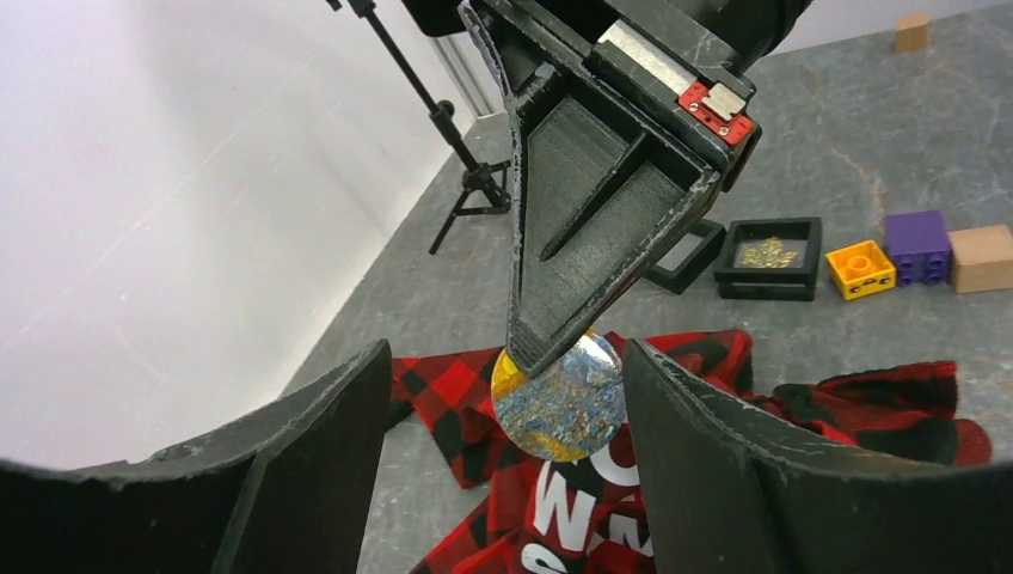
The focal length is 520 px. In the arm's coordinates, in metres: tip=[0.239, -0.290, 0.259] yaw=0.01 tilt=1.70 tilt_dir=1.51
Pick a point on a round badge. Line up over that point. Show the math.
Round badge: at (560, 409)
Spot straight below the gripper: (555, 408)
Error right in the picture ≈ 0.001 m
Error up in the picture ≈ 0.000 m
Picture right, in the arm's axes = (cos(yaw), sin(yaw)) = (cos(0.01), sin(0.01)) = (1.000, 0.010)
Picture up, in the arm's axes = (-sin(yaw), cos(yaw)) = (-0.010, 1.000)
Move = error right × picture right + error up × picture up = 0.001 × (1.000, 0.010) + 0.000 × (-0.010, 1.000) = (0.001, 0.000) m
New position = tip + move = (0.239, -0.290) + (0.001, 0.000) = (0.240, -0.290) m
Distance to move = √(0.001² + 0.000²) = 0.001 m
Lined up to begin with (within 0.02 m)? 0.001 < 0.02, so yes
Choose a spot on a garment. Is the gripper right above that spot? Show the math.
Garment: at (557, 520)
Spot straight below the gripper: (555, 408)
Error right in the picture ≈ -0.043 m
Error up in the picture ≈ 0.007 m, ignoring height (the point only appears below the landing spot because of the viewpoint)
Picture right, in the arm's axes = (cos(yaw), sin(yaw)) = (cos(0.01), sin(0.01)) = (1.000, 0.010)
Picture up, in the arm's axes = (-sin(yaw), cos(yaw)) = (-0.010, 1.000)
Move = error right × picture right + error up × picture up = -0.043 × (1.000, 0.010) + 0.007 × (-0.010, 1.000) = (-0.043, 0.007) m
New position = tip + move = (0.239, -0.290) + (-0.043, 0.007) = (0.196, -0.283) m
Distance to move = √((-0.043)² + 0.007²) = 0.044 m
Lined up (within 0.02 m)? 0.044 ≥ 0.02, so no
